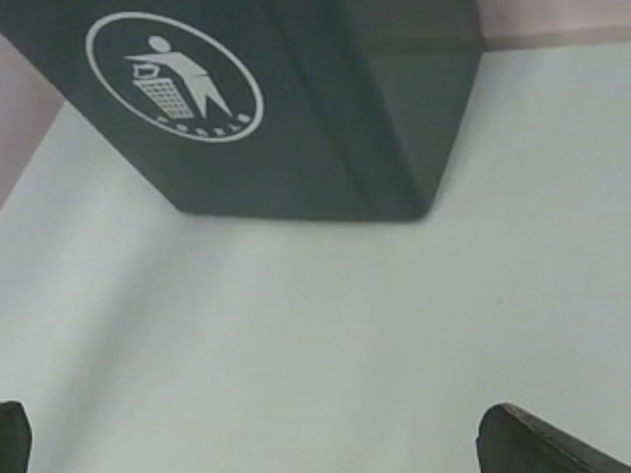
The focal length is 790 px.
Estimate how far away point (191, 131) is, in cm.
60.1
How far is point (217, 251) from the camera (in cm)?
72.1
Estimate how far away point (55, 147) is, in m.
0.935
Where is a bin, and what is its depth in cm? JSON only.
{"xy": [289, 65], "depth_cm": 49.3}
